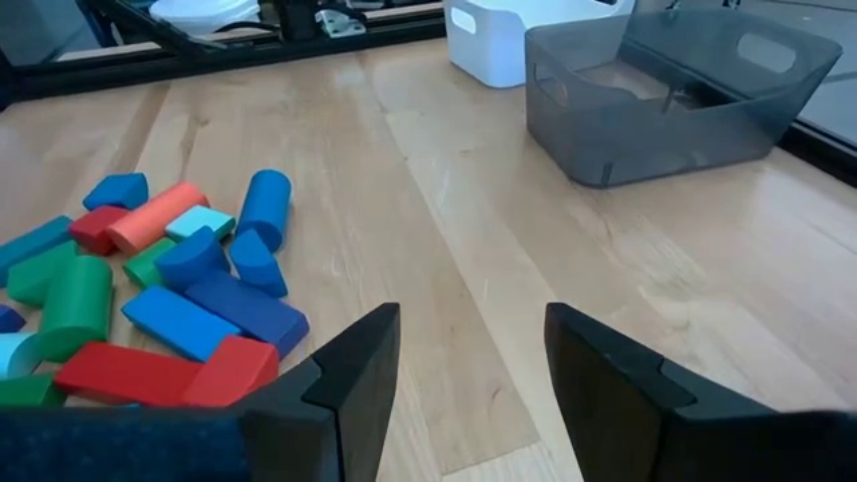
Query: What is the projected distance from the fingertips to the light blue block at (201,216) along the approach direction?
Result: 0.198 m ahead.
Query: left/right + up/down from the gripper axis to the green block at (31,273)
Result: The in-plane displacement from the gripper axis to the green block at (31,273) amounts to 0.260 m to the left and 0.057 m down.
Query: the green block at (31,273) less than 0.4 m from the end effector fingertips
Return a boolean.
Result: True
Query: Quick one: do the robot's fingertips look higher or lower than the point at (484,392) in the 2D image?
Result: The robot's fingertips are higher in the 2D image.
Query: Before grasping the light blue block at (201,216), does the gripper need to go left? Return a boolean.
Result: True
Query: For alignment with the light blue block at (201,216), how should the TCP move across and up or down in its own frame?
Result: Shift 0.174 m to the left and 0.034 m down.
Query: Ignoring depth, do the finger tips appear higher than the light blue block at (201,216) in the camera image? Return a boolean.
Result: False.
